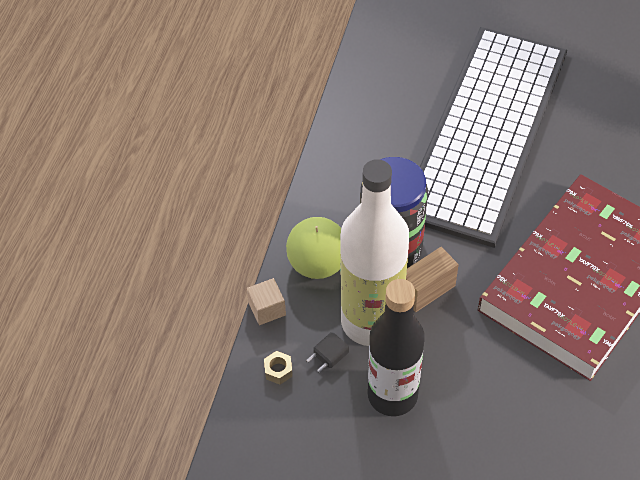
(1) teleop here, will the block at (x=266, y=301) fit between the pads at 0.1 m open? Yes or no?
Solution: yes
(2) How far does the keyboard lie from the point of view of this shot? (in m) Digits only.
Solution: 1.6
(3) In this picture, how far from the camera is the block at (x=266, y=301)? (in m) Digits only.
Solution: 1.4
